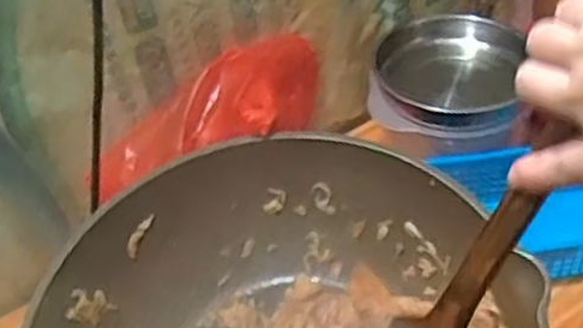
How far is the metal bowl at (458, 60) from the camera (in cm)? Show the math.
Edges: (373, 64), (520, 64)
Real size ≈ 13.7 cm
Size in the image = 520 - 373 = 147 px
Focal length ≈ 820 px
Distance = focal length · real size / size in the image = 820 · 13.7 / 147 = 76.4 cm
